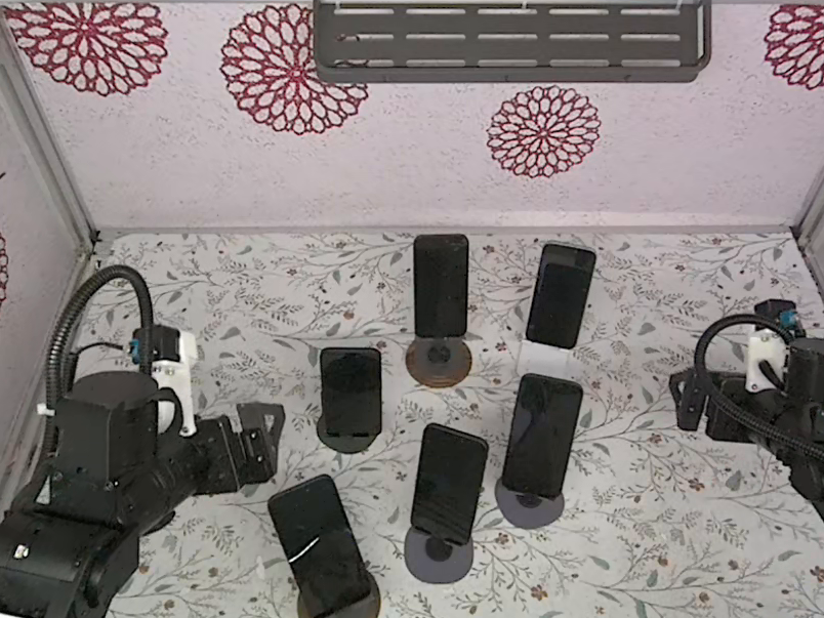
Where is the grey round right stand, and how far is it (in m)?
(524, 508), 0.937 m
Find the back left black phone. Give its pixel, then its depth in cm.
(441, 275), 99.4 cm
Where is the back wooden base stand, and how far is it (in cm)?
(435, 362), 107.4 cm
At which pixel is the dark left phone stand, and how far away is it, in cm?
(344, 434), 96.2 cm
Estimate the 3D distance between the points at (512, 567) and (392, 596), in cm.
14.5
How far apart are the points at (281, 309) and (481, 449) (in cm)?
47.2
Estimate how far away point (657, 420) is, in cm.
102.2
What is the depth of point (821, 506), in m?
0.609
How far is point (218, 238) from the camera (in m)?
1.236
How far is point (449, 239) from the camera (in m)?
0.965
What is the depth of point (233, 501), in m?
0.948
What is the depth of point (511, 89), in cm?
109.3
